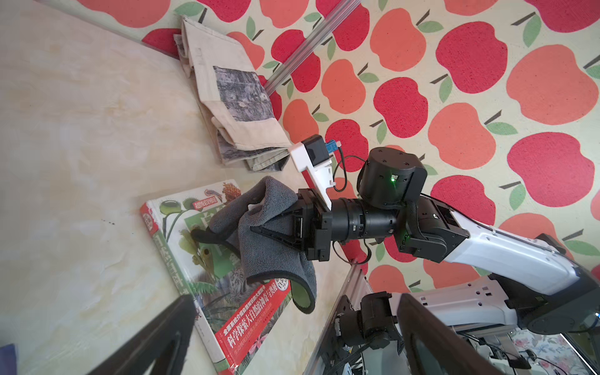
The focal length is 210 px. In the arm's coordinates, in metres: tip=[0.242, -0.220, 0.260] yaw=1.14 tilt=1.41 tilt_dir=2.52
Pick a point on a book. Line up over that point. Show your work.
Book: at (238, 309)
Where the gripper would land: below the picture
Error right in the picture ~ 0.120 m
Error up in the picture ~ 0.082 m
Picture right, in the arm's axes = (cos(yaw), sin(yaw)) = (cos(1.14), sin(1.14)) = (0.418, 0.909)
Picture up, in the arm's axes = (-sin(yaw), cos(yaw)) = (-0.909, 0.418)
Move = error right * picture right + error up * picture up = 0.120 * (0.418, 0.909) + 0.082 * (-0.909, 0.418) = (-0.024, 0.143) m
Target = tip + move = (0.242, -0.220) + (-0.024, 0.143) = (0.218, -0.077) m
Distance to move = sqrt((-0.024)**2 + 0.143**2) = 0.145 m
Lined up to begin with (within 0.02 m)? 0.145 >= 0.02, so no
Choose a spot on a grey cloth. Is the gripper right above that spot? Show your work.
Grey cloth: at (269, 259)
Where the gripper would land: below the picture
Error right in the picture ~ 0.072 m
Error up in the picture ~ 0.092 m
Picture right, in the arm's axes = (cos(yaw), sin(yaw)) = (cos(1.14), sin(1.14)) = (0.418, 0.909)
Picture up, in the arm's axes = (-sin(yaw), cos(yaw)) = (-0.909, 0.418)
Move = error right * picture right + error up * picture up = 0.072 * (0.418, 0.909) + 0.092 * (-0.909, 0.418) = (-0.054, 0.104) m
Target = tip + move = (0.242, -0.220) + (-0.054, 0.104) = (0.188, -0.116) m
Distance to move = sqrt((-0.054)**2 + 0.104**2) = 0.117 m
Lined up (within 0.02 m)? 0.117 >= 0.02, so no
